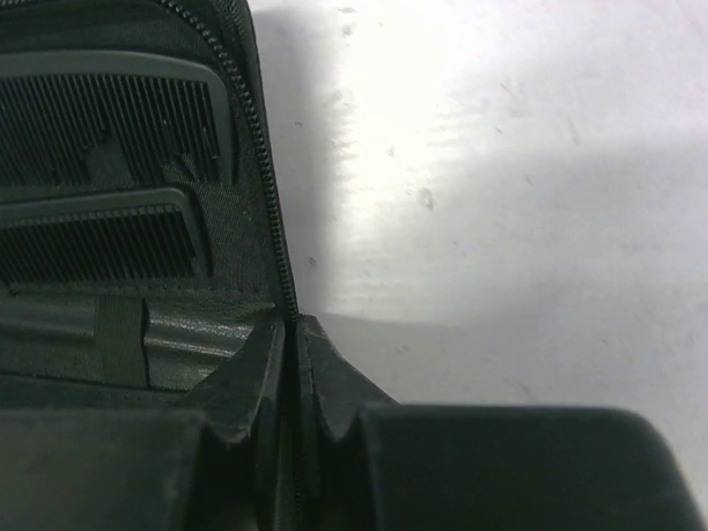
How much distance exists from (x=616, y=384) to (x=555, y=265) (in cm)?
3.4

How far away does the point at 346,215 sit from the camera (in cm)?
14.3

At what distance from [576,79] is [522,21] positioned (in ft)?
0.064

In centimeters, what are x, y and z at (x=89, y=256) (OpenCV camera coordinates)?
(-8.3, -0.3, 15.0)

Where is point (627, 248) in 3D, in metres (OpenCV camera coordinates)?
(0.067, -0.004, 0.131)

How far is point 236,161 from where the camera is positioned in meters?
0.135

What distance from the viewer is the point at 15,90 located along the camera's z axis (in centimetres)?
13.1

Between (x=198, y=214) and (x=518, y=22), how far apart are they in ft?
0.319

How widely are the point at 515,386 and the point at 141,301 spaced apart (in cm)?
11.3

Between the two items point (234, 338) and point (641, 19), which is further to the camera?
point (234, 338)

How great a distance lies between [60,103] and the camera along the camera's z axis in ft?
0.432

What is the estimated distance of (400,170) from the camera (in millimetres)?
139

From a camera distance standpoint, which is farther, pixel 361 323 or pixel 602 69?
pixel 361 323

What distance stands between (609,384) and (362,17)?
4.56 inches

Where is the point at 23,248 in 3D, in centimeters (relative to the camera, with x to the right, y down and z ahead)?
(-10.8, -0.6, 15.3)

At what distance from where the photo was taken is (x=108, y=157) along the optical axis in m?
0.138

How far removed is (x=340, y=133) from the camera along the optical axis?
14.0 cm

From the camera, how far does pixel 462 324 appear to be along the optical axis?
142mm

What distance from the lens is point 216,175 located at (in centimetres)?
13.7
